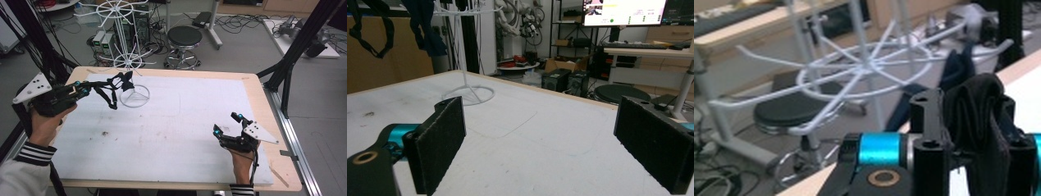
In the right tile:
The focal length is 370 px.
Q: What's the camera's distance to the point at (x=794, y=4)?
A) 5.5 ft
B) 8.0 ft
A: A
Q: What's the camera's distance to the point at (x=730, y=19)?
A) 10.7 ft
B) 5.0 ft
C) 1.1 ft
D) 2.3 ft
A: B
Q: What's the camera's distance to the point at (x=820, y=9)?
A) 5.3 ft
B) 23.0 ft
C) 14.1 ft
D) 8.7 ft
A: A
Q: What's the camera's distance to the point at (x=745, y=5)?
A) 10.0 ft
B) 5.6 ft
C) 31.8 ft
D) 17.8 ft
A: B
Q: What's the camera's distance to the point at (x=1035, y=37)?
A) 14.4 ft
B) 8.5 ft
A: B
Q: What's the camera's distance to the point at (x=781, y=56)?
A) 6.7 ft
B) 11.4 ft
A: A
Q: how far away is the point at (x=730, y=19) from the point at (x=820, y=9)
A) 2.3 ft
B) 4.5 ft
C) 1.1 ft
A: C
